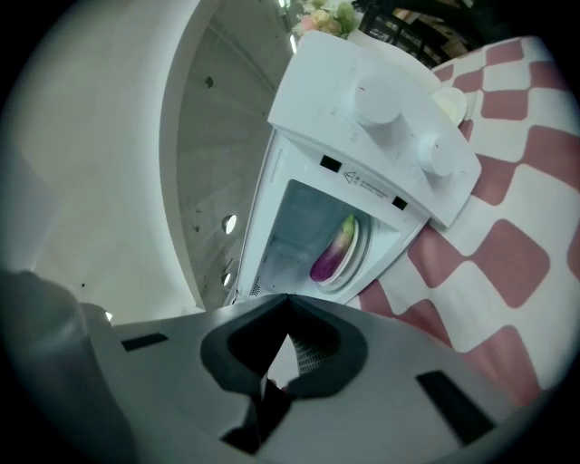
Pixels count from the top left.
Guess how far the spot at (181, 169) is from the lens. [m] Roughly 2.021 m
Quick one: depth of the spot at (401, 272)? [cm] Roughly 18.5 cm
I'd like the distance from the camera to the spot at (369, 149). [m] Roughly 0.097 m
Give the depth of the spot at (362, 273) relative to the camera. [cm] Roughly 22.5 cm
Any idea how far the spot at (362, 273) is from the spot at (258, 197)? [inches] Roughly 8.5 in
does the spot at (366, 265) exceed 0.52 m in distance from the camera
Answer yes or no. No
